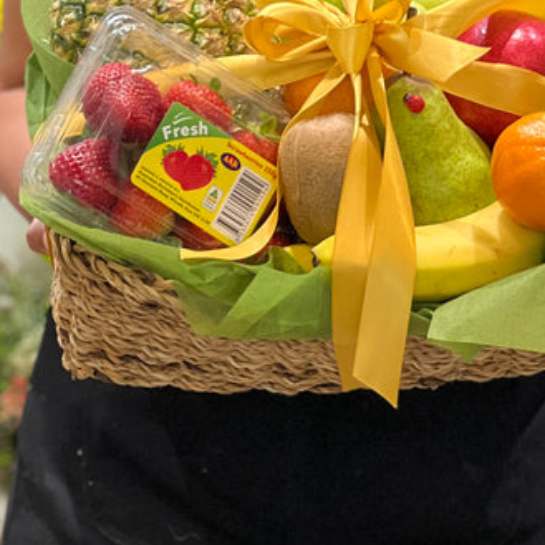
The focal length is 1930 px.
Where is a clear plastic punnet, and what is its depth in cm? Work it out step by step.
Location: (158, 139)
Edges: (55, 110), (277, 176)
Size in pixels = √((277 − 55)² + (176 − 110)²) = 232 px
Physical size ≈ 14.5 cm
Depth = focal length × physical size / size in pixels = 1930 × 14.5 / 232 = 120.6 cm
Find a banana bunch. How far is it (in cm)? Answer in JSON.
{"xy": [466, 252], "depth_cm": 118.8}
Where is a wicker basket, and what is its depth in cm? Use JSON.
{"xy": [176, 355], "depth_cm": 123.3}
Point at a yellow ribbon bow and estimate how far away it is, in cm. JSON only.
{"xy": [373, 158], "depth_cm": 120.9}
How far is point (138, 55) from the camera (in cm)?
125.8
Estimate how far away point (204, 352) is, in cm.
122.1
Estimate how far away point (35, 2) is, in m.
1.392
